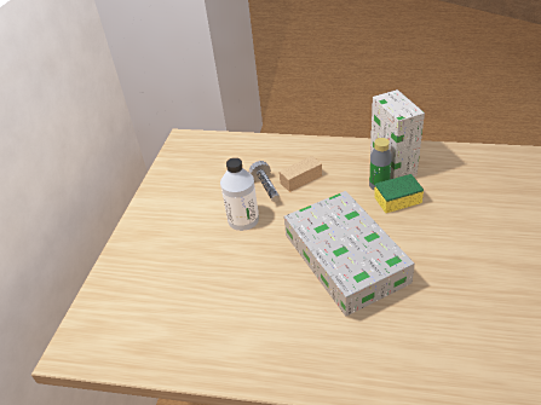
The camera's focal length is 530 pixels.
Pixel (218, 25) appears at a camera distance of 1.961m.
Pixel (327, 207) appears at a camera distance of 1.027m.
In camera coordinates, the sponge seen at (398, 194) has a depth of 1.060m.
Along the camera's viewing axis, the bottle seen at (239, 196) is 1.017m out.
In this image, the depth of the box seen at (349, 252) is roughly 0.937m.
The distance of pixel (375, 259) from the box seen at (349, 252) is about 0.049m.
